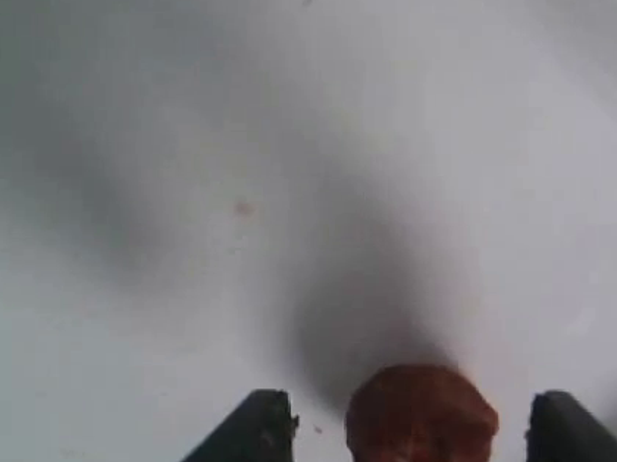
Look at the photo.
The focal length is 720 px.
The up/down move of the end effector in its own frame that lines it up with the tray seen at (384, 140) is 4 cm up.
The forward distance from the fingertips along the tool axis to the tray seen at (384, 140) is 3 cm.
